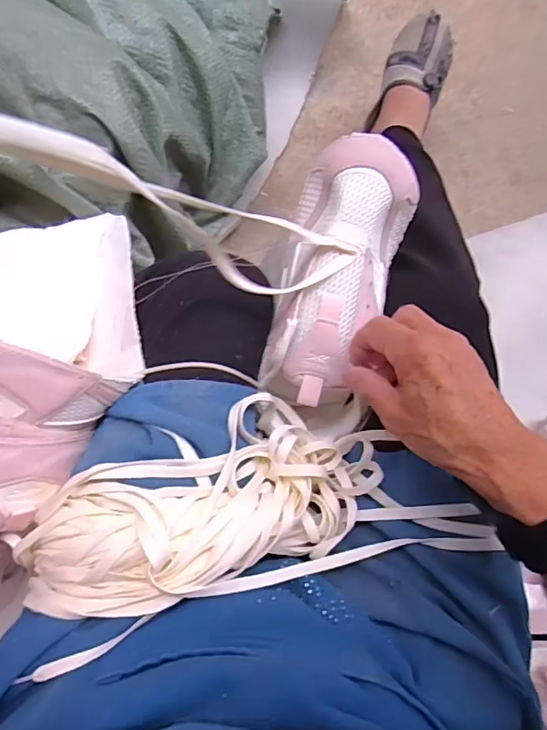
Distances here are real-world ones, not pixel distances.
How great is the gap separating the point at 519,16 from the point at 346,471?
85.5 cm

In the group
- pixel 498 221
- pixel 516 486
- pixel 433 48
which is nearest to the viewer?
pixel 516 486

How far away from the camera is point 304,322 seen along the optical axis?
1.211 ft

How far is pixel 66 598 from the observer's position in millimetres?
314

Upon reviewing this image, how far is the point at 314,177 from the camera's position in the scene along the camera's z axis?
0.405 meters

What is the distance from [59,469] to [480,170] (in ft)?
2.456

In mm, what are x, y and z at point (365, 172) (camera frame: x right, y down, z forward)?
(68, -142, 368)

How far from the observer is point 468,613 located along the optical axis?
0.328 meters

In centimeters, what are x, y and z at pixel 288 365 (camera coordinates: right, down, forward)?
(1.1, 0.0, 37.8)

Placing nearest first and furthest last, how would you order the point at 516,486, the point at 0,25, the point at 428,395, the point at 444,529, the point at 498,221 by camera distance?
1. the point at 516,486
2. the point at 428,395
3. the point at 444,529
4. the point at 0,25
5. the point at 498,221

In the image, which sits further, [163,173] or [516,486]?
[163,173]

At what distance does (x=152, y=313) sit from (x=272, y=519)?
0.586 ft

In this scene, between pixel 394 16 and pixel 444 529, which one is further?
pixel 394 16

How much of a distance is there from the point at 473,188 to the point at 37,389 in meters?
0.718

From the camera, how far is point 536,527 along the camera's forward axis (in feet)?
0.848

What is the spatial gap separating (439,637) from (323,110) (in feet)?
2.383

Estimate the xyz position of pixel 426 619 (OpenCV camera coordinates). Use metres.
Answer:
(0.100, 0.168, 0.324)

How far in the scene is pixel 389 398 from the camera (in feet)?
1.008

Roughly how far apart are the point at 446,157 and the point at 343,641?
731 mm

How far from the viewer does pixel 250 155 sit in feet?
2.084

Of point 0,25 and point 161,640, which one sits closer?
point 161,640

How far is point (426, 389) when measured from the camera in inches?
11.26

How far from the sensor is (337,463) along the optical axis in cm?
38.1
